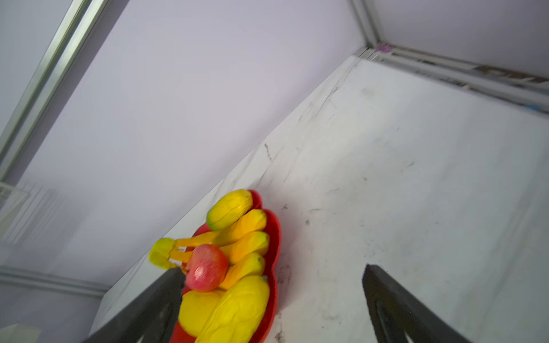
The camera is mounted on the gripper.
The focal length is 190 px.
As far as I can tell, the yellow mango at pixel 233,205 is 307 millimetres from the camera.
A grasp on the yellow mango at pixel 233,205 requires a jaw opening of about 44 millimetres.
The small red apple is roughly 57 millimetres across.
Measured from the camera, the closer of the small red apple and the red fruit bowl is the red fruit bowl.
